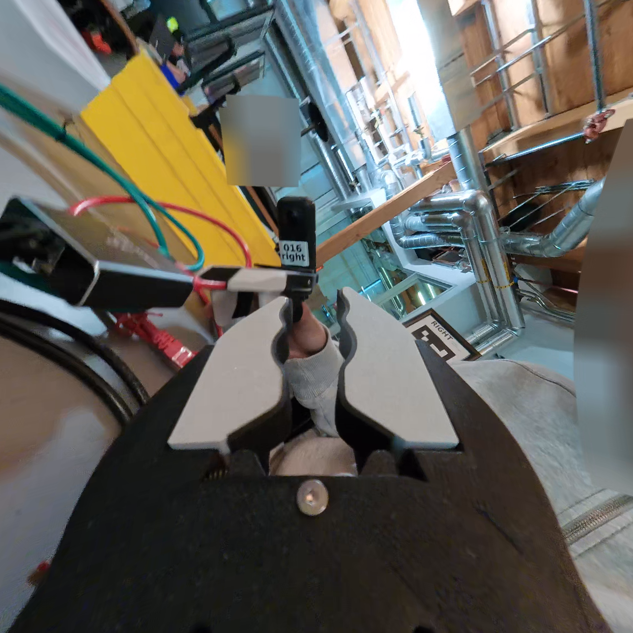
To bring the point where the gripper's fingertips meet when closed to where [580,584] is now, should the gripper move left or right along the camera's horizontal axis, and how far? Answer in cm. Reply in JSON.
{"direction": "right", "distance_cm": 4.4}

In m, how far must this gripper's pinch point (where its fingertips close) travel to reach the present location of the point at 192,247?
0.31

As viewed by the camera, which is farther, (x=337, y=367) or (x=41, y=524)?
(x=337, y=367)

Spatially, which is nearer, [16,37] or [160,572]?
[160,572]

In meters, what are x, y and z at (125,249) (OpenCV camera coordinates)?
(-0.091, -0.032, 0.127)

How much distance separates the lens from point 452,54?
2109 mm

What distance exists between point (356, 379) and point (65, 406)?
0.13 metres

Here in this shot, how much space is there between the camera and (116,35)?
204.2cm

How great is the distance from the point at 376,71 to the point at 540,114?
2.71 meters

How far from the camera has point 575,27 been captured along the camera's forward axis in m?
1.95

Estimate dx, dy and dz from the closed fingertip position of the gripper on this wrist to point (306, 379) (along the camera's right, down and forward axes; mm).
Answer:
(-11, 89, 193)

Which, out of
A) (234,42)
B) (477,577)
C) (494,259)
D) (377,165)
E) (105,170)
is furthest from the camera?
(377,165)

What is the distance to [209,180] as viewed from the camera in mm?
340

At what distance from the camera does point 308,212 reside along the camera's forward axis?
30.3 cm

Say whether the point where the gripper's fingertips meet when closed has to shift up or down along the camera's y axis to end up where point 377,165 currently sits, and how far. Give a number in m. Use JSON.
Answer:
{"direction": "up", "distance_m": 2.429}

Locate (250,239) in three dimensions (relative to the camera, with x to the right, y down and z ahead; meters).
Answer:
(-0.094, -0.110, 0.377)

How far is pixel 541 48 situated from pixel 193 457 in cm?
353.4

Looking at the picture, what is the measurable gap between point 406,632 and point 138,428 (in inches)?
2.60

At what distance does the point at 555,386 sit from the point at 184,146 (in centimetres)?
52.6

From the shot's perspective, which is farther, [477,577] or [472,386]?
[472,386]

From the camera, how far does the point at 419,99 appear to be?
2.44 m

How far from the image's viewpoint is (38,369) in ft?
0.38

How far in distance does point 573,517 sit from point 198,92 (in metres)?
5.12

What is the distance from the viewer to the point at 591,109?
1870 millimetres

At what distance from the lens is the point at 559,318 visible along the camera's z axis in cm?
283.9

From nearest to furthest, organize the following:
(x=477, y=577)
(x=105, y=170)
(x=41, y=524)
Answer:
(x=477, y=577) → (x=41, y=524) → (x=105, y=170)

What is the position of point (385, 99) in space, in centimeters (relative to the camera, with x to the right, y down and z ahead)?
(99.8, -315.6, 385.5)
